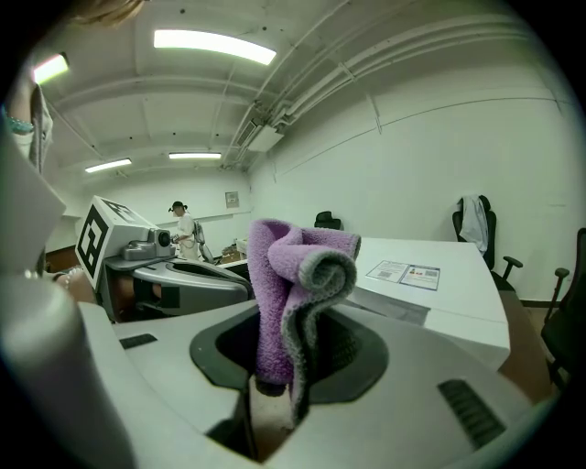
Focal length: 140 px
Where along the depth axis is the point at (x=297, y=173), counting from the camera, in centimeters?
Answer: I'd say 275.0 centimeters.
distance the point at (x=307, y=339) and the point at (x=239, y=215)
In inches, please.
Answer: It comes to 195.7 inches.
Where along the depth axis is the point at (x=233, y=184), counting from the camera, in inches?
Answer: Around 173.4 inches.
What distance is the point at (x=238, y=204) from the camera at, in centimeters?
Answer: It's about 456.9 centimeters away.
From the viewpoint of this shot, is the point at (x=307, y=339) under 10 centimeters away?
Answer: yes
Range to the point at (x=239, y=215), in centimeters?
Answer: About 462.1 centimeters from the camera.
